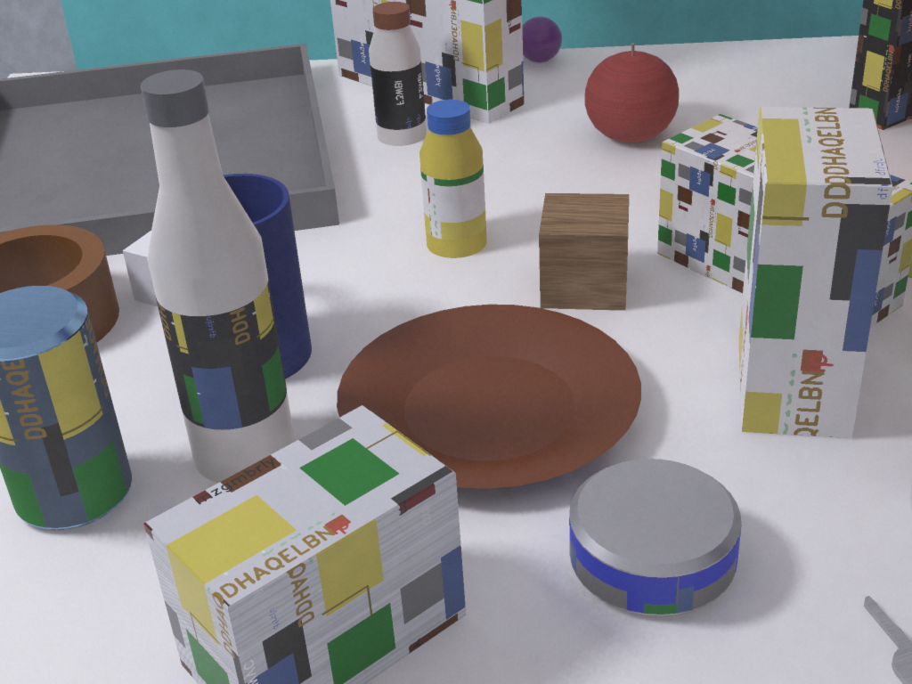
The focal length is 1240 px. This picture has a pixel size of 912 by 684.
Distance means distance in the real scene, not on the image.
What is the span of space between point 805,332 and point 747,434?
0.076 m

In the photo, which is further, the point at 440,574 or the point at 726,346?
the point at 726,346

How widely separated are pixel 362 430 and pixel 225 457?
5.40 inches

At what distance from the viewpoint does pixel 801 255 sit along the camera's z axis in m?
0.646

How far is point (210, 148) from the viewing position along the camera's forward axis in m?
0.613

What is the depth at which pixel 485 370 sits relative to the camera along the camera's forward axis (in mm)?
776

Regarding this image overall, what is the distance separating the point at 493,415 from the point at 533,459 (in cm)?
5.2

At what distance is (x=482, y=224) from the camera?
895mm

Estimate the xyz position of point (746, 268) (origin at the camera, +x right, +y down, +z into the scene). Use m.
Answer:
(0.175, -0.044, 0.745)

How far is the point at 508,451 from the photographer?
0.710 meters

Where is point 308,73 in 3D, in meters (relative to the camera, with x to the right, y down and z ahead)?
(-0.133, -0.242, 1.118)

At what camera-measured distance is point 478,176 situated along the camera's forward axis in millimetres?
872

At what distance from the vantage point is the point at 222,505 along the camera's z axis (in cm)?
55.0

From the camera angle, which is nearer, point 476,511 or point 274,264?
point 476,511

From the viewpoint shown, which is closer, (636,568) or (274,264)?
(636,568)

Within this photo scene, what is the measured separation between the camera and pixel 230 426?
0.681 meters

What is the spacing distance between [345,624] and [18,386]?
8.29 inches
